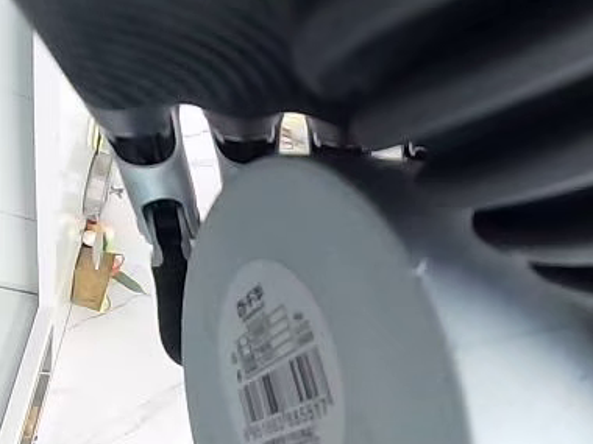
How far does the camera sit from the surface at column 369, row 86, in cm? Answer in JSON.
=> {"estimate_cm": 6.5}
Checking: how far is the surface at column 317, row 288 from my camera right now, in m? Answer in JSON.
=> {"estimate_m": 0.081}
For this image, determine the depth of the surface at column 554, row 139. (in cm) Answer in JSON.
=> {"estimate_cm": 5.3}
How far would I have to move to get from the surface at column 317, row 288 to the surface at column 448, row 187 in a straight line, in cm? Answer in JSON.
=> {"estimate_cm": 2.9}
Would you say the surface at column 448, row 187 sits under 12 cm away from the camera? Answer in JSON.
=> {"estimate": true}
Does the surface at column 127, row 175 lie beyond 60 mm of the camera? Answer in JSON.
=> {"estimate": true}
